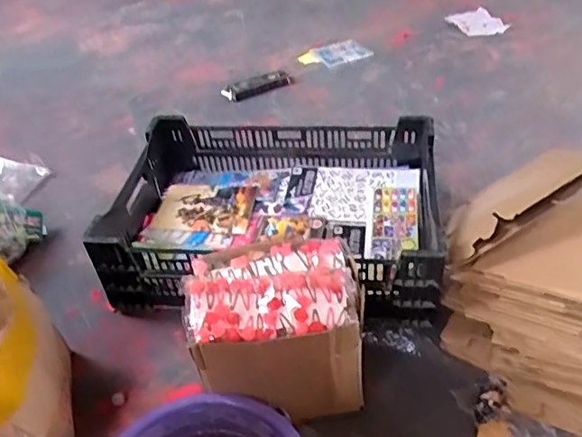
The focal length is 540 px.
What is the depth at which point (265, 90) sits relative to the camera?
158.8cm

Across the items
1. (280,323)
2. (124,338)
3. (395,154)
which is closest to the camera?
(280,323)

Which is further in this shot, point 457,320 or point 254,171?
point 254,171

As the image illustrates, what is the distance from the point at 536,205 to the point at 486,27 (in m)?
1.178

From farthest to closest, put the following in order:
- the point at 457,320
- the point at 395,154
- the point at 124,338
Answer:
the point at 395,154, the point at 124,338, the point at 457,320

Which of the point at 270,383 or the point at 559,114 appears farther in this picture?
the point at 559,114

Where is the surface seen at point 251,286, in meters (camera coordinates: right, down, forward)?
(-0.054, 0.093, 0.738)

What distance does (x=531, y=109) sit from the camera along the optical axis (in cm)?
145.4

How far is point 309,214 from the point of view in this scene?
3.568 feet

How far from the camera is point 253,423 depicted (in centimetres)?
75.6

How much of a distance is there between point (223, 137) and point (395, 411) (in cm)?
67.0

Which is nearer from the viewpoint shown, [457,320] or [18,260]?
[457,320]

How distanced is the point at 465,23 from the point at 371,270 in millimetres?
1280

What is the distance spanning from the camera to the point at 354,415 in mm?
843

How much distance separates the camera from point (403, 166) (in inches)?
45.63

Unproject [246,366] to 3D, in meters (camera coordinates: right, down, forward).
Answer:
(-0.060, 0.201, 0.739)

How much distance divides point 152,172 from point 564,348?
0.857 meters

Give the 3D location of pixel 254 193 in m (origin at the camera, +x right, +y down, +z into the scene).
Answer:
(-0.076, -0.052, 1.139)

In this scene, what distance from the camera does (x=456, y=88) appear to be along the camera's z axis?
5.094 ft

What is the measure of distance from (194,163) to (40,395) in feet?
1.945

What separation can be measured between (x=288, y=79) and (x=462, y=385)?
1074mm

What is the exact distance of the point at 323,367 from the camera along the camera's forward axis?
0.751 m

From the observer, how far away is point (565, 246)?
848 mm
